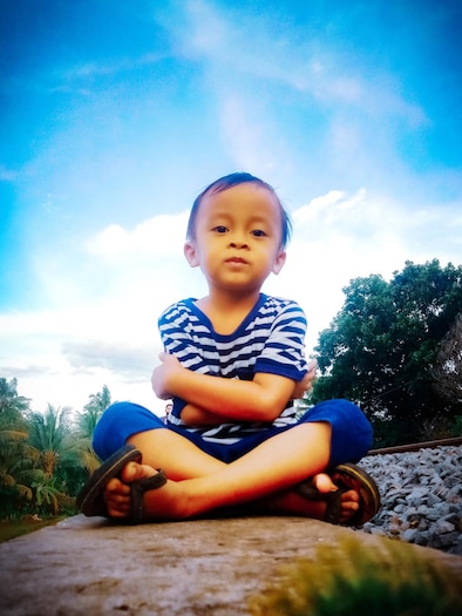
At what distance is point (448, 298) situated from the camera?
1893 centimetres

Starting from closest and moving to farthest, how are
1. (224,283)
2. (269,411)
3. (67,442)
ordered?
1. (269,411)
2. (224,283)
3. (67,442)

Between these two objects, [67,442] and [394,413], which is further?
[67,442]

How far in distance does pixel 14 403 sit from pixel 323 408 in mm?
33586

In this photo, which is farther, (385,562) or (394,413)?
(394,413)

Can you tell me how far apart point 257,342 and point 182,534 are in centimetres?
105

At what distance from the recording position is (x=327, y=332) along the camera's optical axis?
19930mm

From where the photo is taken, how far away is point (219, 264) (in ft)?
7.50

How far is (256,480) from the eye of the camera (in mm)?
1698

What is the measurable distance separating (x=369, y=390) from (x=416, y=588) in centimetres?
1959

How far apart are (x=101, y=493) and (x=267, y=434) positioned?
767mm

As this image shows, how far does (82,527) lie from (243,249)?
4.77ft

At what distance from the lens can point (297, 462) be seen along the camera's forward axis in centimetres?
175

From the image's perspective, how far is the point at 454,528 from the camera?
264cm

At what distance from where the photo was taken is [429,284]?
1992 cm

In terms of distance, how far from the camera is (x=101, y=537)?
144cm

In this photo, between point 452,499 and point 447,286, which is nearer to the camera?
point 452,499

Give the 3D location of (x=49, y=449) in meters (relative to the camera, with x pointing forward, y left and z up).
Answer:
(34.59, 14.29, -11.20)

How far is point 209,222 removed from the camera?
2336mm

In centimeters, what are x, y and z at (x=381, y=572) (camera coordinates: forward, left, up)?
(54, -19, -33)

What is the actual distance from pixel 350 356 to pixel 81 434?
2703 cm

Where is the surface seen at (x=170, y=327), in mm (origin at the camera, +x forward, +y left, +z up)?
(2397, 329, -109)

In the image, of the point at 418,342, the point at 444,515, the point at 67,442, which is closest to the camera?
the point at 444,515
